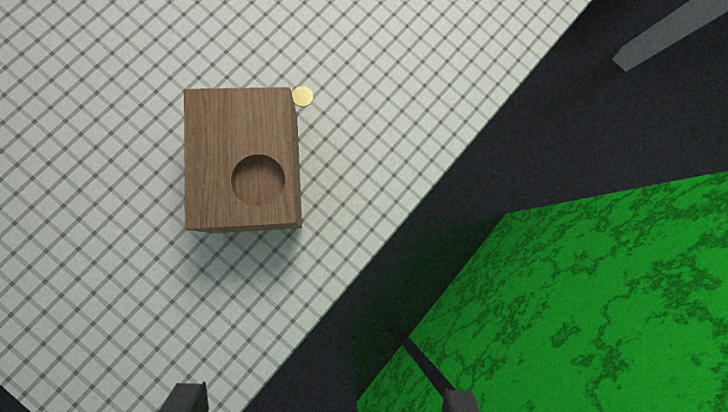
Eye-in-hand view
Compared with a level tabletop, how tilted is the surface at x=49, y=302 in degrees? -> 0°.
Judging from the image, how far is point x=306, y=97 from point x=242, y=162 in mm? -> 124 millimeters.
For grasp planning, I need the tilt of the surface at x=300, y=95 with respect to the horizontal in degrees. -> 0°.
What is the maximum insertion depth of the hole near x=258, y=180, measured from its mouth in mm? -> 14 millimeters.
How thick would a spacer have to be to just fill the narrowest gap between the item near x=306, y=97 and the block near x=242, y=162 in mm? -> 12 millimeters.
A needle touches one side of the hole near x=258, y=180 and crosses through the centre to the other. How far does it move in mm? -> 46 millimeters.
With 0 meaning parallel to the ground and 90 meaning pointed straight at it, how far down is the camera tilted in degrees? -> 81°.
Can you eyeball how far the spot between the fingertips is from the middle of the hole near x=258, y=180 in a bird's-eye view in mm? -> 128 millimeters.
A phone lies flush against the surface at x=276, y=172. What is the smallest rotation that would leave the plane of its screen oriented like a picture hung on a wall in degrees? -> 90°.
